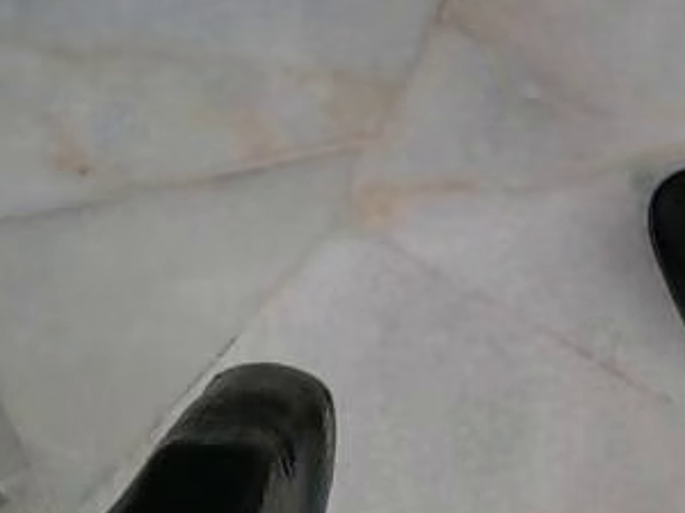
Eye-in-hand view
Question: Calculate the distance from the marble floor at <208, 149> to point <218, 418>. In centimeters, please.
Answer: Approximately 60 cm.

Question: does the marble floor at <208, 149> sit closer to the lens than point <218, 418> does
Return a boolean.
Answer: false

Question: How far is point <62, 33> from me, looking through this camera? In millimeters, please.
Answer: 694 mm, roughly.

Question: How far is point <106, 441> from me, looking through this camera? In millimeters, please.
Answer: 702 mm from the camera.

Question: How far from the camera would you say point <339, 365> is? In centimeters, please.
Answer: Roughly 65 cm from the viewpoint.

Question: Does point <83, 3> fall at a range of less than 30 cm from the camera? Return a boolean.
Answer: false

